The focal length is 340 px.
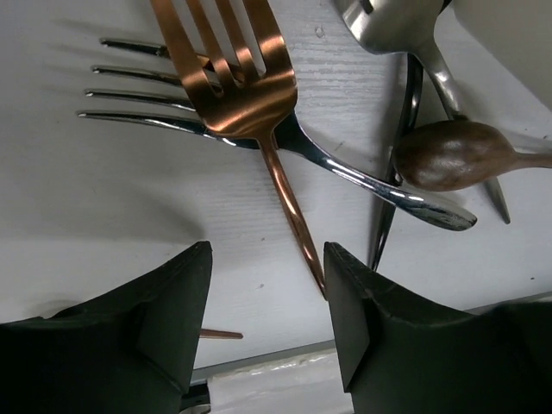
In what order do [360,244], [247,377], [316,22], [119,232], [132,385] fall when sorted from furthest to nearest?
[247,377] > [360,244] > [119,232] > [316,22] > [132,385]

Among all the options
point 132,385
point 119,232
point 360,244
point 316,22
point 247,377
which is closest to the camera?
point 132,385

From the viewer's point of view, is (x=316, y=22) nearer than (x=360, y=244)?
Yes

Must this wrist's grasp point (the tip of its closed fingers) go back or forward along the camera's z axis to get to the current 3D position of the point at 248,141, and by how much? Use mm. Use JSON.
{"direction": "back", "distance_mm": 37}

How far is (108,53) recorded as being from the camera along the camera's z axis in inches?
3.35

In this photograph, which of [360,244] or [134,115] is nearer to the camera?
[134,115]

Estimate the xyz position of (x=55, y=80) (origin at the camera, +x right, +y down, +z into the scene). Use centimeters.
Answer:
(-5.8, -3.4, 8.7)

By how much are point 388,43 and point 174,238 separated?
0.108 meters

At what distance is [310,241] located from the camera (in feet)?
0.554

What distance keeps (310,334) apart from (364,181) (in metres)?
0.181

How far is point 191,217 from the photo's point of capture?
0.137m

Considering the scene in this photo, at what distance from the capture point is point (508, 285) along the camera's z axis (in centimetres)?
31.7

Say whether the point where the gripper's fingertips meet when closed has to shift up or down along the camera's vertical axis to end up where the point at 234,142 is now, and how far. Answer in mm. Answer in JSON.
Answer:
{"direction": "up", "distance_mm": 39}

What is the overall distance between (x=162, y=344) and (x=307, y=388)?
36.5 cm

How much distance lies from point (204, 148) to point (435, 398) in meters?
0.094

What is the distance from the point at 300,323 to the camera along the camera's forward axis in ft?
0.823

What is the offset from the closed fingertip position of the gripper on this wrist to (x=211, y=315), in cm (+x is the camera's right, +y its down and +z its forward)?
(-3.5, 4.7, 5.7)

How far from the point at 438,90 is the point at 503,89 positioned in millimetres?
38

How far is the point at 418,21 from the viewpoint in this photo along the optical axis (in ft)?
0.307

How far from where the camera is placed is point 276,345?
274mm

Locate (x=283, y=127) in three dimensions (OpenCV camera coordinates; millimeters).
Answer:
(2, -28, 111)

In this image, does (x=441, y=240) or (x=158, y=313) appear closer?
(x=158, y=313)

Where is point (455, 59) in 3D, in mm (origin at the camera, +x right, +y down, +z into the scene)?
(60, -52, 113)

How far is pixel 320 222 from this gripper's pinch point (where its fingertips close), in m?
0.032

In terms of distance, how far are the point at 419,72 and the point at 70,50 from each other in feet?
0.329

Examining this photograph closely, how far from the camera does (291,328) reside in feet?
0.834

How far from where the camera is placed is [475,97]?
0.129 meters
